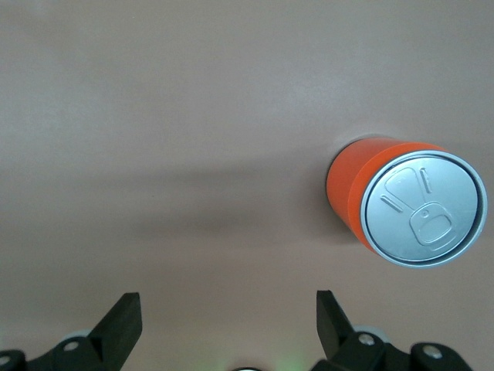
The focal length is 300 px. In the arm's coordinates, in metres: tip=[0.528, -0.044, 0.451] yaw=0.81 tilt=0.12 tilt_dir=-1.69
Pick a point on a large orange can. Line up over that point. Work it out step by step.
Large orange can: pixel (401, 201)
Where the gripper would land: (262, 174)
Gap right in the picture ≈ 0.195 m
Gap up in the picture ≈ -0.006 m
Picture right, in the arm's axes = (cos(yaw), sin(yaw)) = (cos(0.81), sin(0.81)) = (0.689, 0.724)
Picture up, in the arm's axes = (-sin(yaw), cos(yaw)) = (-0.724, 0.689)
Move = gap right × picture right + gap up × picture up = 0.195 × (0.689, 0.724) + (-0.006) × (-0.724, 0.689) = (0.139, 0.137) m
Target = tip + move = (0.528, -0.044) + (0.139, 0.137) = (0.667, 0.093) m
Distance to move = √(0.139² + 0.137²) = 0.195 m
Lined up already (within 0.02 m)? 0.195 ≥ 0.02, so no
